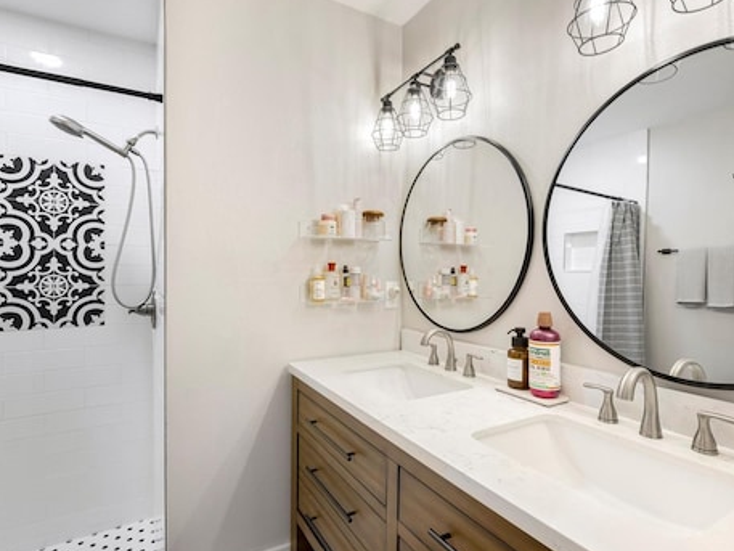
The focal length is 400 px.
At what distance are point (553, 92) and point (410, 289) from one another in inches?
40.2

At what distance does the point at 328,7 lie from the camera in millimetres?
1845

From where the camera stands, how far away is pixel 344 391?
1.33 m

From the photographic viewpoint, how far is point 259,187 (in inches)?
66.9

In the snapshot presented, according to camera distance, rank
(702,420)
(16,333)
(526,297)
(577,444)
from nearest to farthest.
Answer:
(702,420), (577,444), (526,297), (16,333)

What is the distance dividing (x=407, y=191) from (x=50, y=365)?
1925 mm

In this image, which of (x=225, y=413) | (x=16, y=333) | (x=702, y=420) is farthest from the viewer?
(x=16, y=333)

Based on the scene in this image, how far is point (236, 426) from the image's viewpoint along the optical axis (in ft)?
5.48

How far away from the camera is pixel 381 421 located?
1.06 metres

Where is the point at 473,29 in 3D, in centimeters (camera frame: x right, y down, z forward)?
(44, -101, 161)

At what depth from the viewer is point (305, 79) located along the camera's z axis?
1791mm

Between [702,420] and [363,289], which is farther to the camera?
[363,289]

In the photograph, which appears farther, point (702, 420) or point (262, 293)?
point (262, 293)

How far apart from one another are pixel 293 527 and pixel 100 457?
3.59 feet

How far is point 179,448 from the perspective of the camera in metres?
1.56

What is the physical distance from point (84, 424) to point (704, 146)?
2684mm

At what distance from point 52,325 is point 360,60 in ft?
6.46

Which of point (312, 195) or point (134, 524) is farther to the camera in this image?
point (134, 524)

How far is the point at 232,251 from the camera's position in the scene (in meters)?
1.65

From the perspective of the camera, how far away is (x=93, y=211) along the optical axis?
82.4 inches

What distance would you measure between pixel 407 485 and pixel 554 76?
51.3 inches

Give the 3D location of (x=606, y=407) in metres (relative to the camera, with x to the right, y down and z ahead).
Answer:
(0.64, 0.35, 1.06)

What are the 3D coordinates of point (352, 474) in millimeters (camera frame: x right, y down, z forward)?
(-40, 591, 1215)
